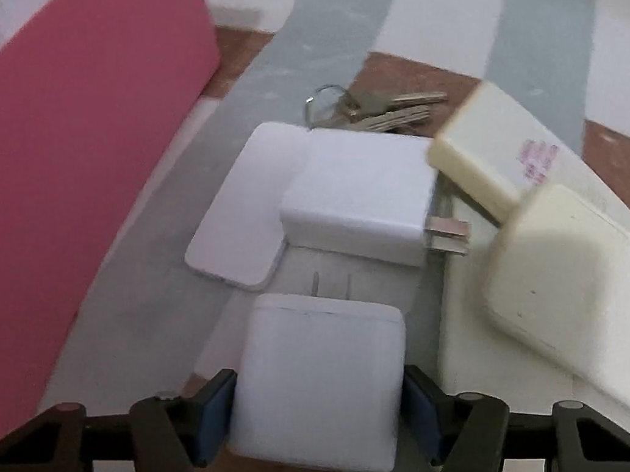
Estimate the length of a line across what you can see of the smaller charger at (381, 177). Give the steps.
True span ≈ 5.0 cm
Endpoints: (368, 256), (389, 134)
Span in pixels = √((389 - 368)² + (256 - 134)²) = 124 px
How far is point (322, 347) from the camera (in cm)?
12.4
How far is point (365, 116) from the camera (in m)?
0.222
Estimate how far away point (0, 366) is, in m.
0.148
